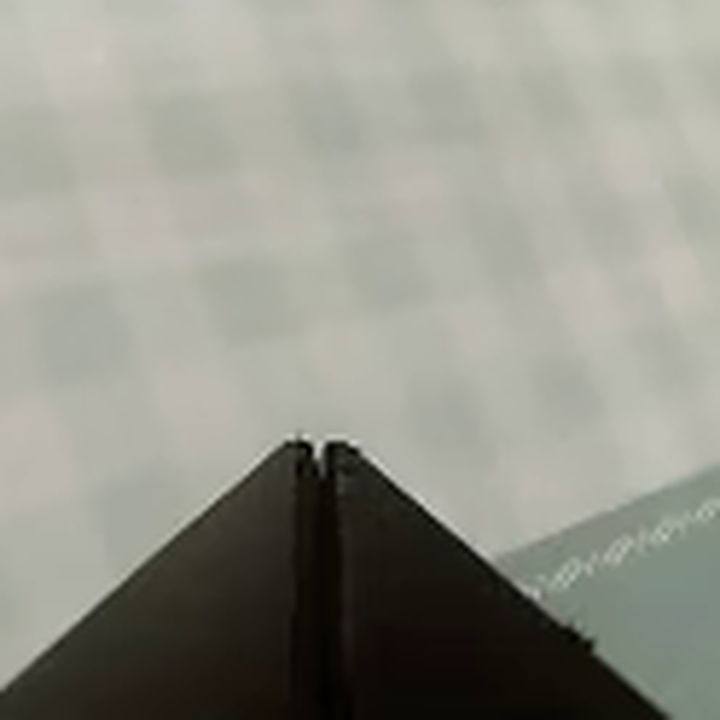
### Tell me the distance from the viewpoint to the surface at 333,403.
~0.553 m

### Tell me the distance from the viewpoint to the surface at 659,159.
~0.721 m

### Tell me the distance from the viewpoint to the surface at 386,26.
~0.650 m

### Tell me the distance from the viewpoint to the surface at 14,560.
~0.469 m

